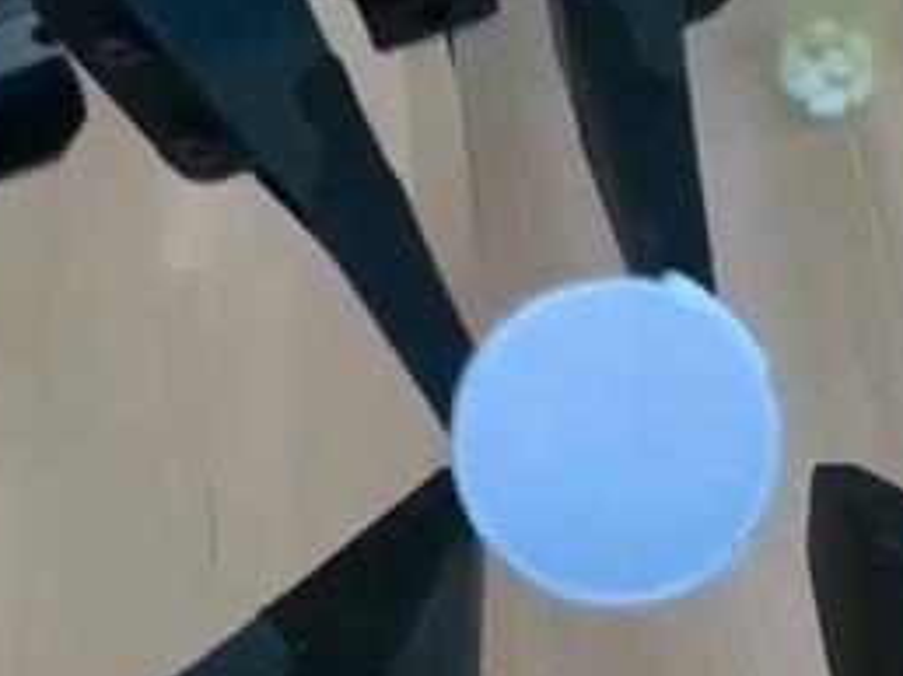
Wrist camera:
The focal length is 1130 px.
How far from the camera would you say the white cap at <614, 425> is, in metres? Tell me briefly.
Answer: The distance between the lens and the white cap at <614, 425> is 0.082 metres.
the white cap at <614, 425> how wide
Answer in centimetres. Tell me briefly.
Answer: Width-wise, the white cap at <614, 425> comes in at 2.4 centimetres.
